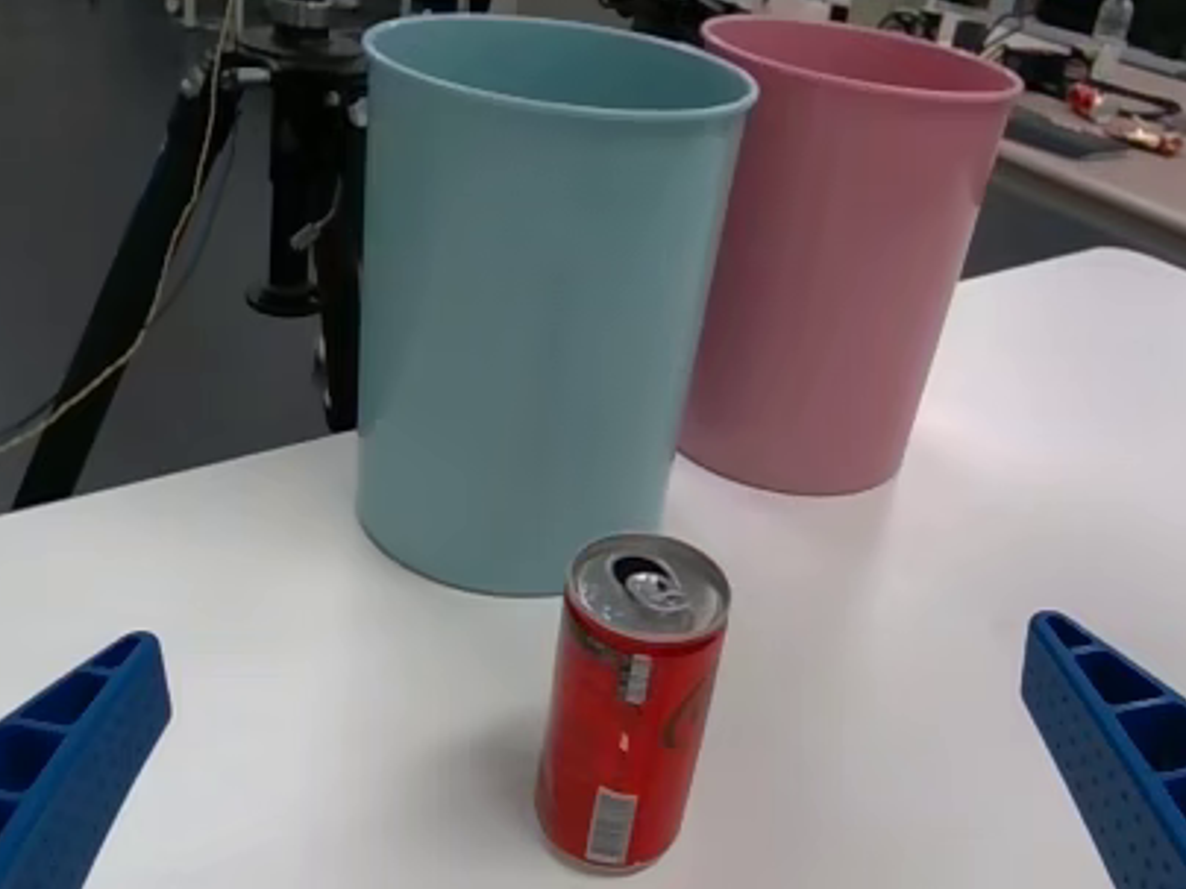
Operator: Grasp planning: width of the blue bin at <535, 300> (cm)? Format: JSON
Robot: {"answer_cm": 14.5}
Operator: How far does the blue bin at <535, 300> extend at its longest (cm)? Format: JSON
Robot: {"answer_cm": 26.9}
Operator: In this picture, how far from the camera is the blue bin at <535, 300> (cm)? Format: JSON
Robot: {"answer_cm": 44.2}
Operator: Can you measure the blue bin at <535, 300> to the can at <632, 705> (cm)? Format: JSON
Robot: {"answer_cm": 16.0}
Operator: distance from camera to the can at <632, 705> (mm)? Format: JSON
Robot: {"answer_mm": 349}
